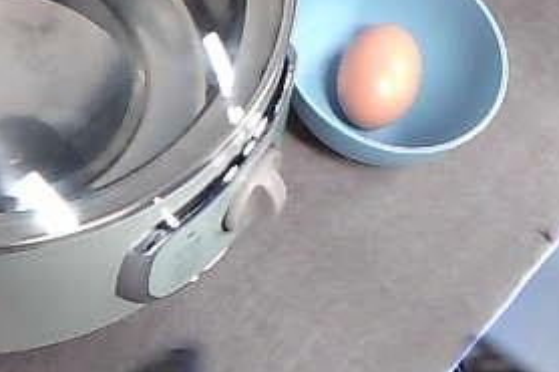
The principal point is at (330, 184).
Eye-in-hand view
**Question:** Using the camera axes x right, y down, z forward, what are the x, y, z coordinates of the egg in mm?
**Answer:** (26, -58, 468)

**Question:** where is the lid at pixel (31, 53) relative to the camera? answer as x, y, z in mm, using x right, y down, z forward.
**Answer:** (-141, -62, 430)

